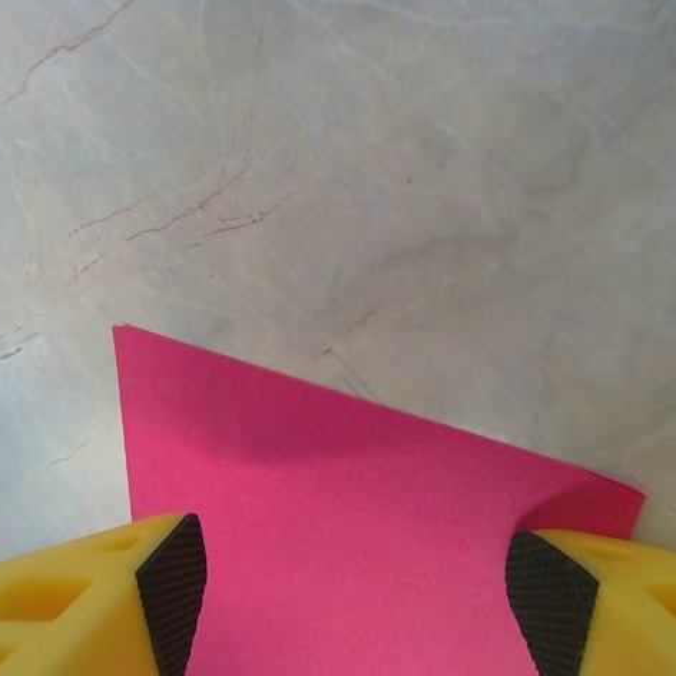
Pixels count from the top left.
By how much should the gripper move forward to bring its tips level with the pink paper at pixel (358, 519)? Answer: 7 mm
